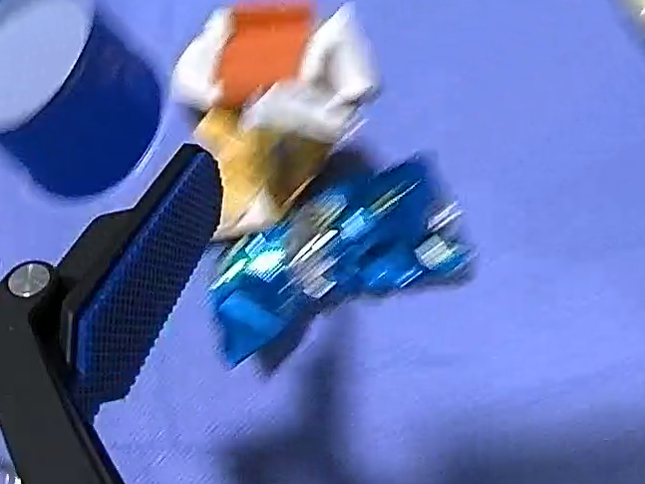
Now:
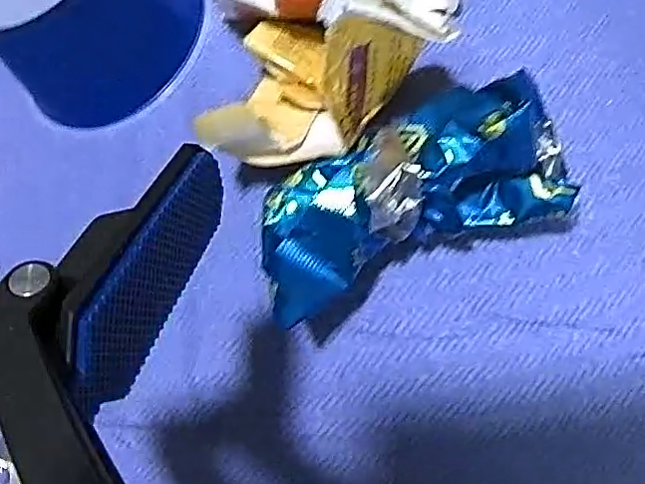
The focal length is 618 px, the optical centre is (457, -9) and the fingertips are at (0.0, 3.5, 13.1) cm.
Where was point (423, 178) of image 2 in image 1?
[336, 244]
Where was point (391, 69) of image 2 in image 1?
[314, 152]
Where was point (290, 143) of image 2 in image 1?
[237, 212]
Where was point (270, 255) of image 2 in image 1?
[211, 307]
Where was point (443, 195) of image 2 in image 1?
[351, 260]
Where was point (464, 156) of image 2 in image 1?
[364, 229]
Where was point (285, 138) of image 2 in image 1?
[235, 207]
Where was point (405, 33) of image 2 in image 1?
[321, 124]
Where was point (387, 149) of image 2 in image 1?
[309, 220]
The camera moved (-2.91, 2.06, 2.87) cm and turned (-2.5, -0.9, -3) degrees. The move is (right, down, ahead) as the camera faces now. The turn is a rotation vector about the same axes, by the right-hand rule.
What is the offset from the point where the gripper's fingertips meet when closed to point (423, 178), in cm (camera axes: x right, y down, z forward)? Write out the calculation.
Same point in image 1: (336, 244)
Lens distortion: too large to triangulate
Estimated depth ~ 13.8 cm
Right of the camera = (x - centre x) * depth / focal length = (423 - 457) * 13.8 / 618 = -0.8 cm
Down from the camera = (y - centre y) * depth / focal length = (178 - (-9)) * 13.8 / 618 = 4.2 cm
From the fingertips = (right, down, depth) - fingertips = (-0.8, 4.2, 13.8) - (0.0, 3.5, 13.1) = (-0.8, 0.7, 0.7) cm
Would the fingertips close on that exact spot? maybe
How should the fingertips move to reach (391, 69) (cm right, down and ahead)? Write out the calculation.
Same point in image 1: (314, 152)
Lens distortion: too large to triangulate
Estimated depth ~ 15.9 cm
Right of the camera = (x - centre x) * depth / focal length = (391 - 457) * 15.9 / 618 = -1.7 cm
Down from the camera = (y - centre y) * depth / focal length = (69 - (-9)) * 15.9 / 618 = 2.0 cm
From the fingertips = (right, down, depth) - fingertips = (-1.7, 2.0, 15.9) - (0.0, 3.5, 13.1) = (-1.7, -1.5, 2.8) cm
Would the fingertips close on that exact spot? no
